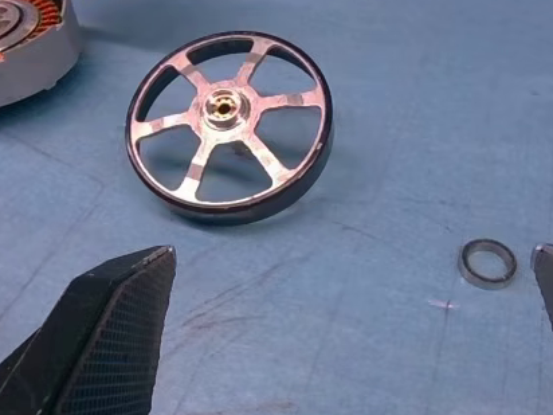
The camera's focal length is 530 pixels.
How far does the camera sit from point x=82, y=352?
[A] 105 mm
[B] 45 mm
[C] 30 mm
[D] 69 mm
[D] 69 mm
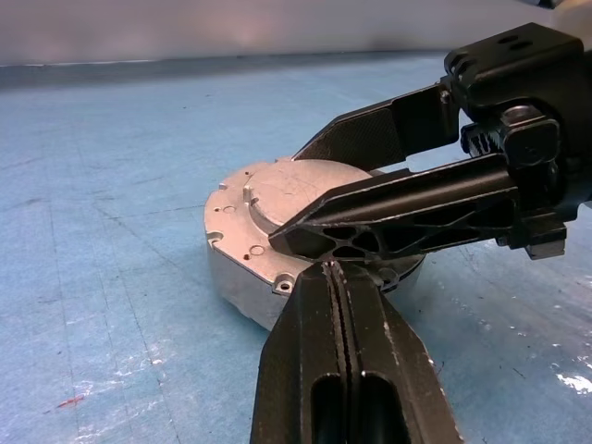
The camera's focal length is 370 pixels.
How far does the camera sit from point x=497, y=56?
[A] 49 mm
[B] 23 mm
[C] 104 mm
[C] 104 mm
